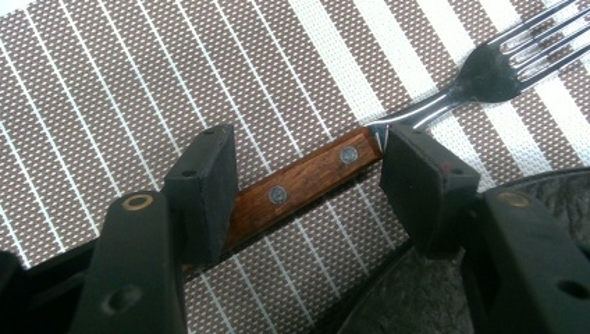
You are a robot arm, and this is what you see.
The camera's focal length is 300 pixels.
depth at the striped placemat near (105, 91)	12.6 cm
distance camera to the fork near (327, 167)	12.3 cm
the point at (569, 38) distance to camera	13.3 cm
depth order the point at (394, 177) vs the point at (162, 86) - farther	The point at (162, 86)
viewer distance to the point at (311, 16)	13.2 cm
